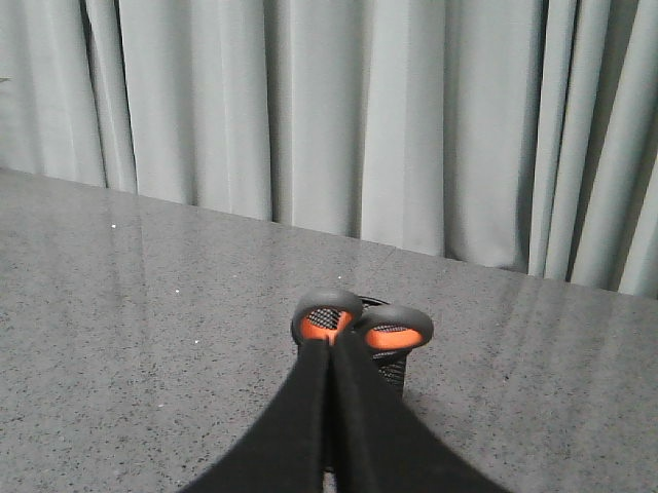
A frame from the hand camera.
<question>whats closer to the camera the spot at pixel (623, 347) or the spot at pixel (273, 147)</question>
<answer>The closer one is the spot at pixel (623, 347).</answer>
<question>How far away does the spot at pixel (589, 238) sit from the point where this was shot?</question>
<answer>Looks like 671 millimeters.</answer>
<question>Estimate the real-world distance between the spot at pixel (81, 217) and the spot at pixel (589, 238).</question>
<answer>Best guess: 747 millimeters.</answer>
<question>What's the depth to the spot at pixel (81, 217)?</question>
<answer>Estimated at 799 millimeters.</answer>
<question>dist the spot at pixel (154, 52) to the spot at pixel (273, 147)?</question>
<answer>Approximately 237 millimeters.</answer>
